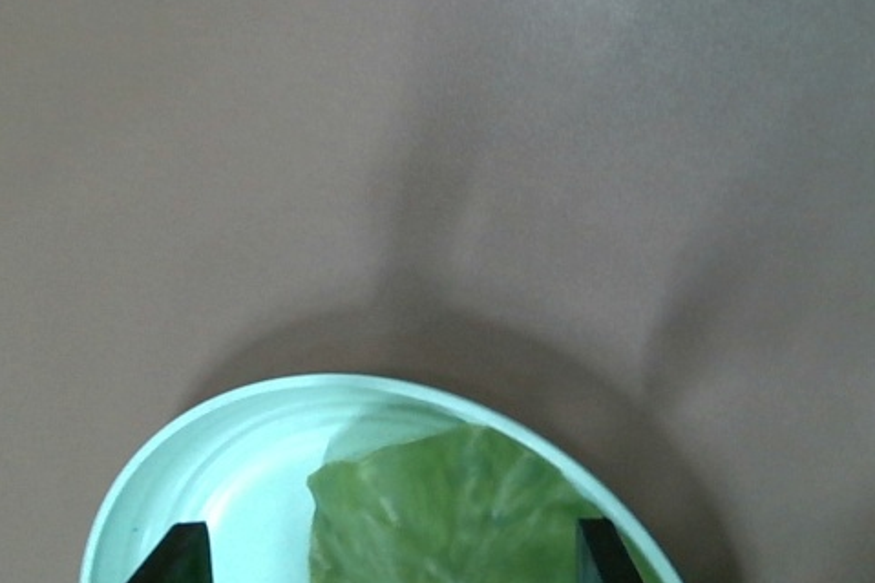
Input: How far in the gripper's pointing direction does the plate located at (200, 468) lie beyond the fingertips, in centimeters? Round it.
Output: 5 cm
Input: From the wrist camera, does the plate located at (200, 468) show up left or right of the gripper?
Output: left
